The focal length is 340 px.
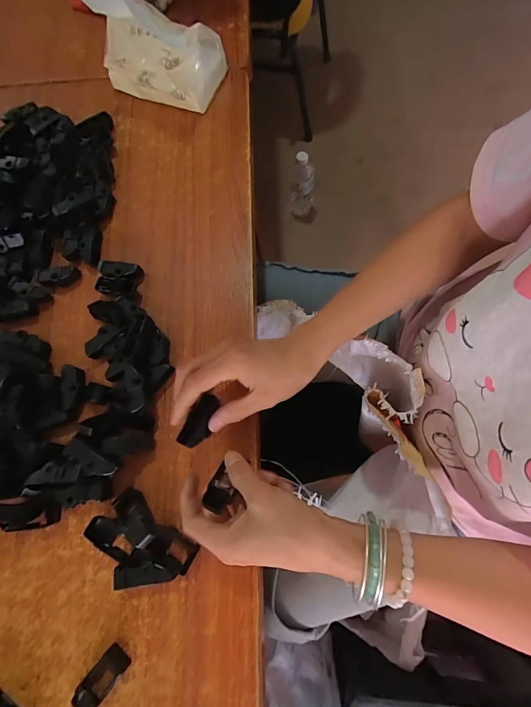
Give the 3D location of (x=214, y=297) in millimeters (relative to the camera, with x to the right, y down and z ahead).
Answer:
(-57, -64, 382)

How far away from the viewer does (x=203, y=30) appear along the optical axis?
39.8cm

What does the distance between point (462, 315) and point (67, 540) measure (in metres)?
0.40

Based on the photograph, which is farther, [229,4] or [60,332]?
[229,4]

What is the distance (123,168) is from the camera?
1.416 feet

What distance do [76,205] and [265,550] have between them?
0.39 meters

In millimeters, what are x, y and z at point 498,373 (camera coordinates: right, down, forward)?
(164, 14, 237)

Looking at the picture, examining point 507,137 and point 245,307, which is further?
point 245,307

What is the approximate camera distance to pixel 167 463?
341 millimetres

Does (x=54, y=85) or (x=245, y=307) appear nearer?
(x=245, y=307)

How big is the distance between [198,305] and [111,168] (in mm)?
219

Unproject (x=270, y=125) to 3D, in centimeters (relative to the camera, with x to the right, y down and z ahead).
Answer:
(1.8, -79.0, 115.8)

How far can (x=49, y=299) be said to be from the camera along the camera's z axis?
1.275ft

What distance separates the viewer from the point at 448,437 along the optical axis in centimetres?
32.4

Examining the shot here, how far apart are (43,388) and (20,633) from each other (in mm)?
213

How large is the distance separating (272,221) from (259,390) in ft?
2.88

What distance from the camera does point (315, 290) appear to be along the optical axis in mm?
519

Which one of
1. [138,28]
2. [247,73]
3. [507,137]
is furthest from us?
[247,73]

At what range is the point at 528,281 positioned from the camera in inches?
7.70

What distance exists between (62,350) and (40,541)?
0.607ft

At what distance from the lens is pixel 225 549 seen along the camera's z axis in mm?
254

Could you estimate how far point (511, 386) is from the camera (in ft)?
0.74

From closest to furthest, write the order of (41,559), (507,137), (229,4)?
1. (507,137)
2. (41,559)
3. (229,4)
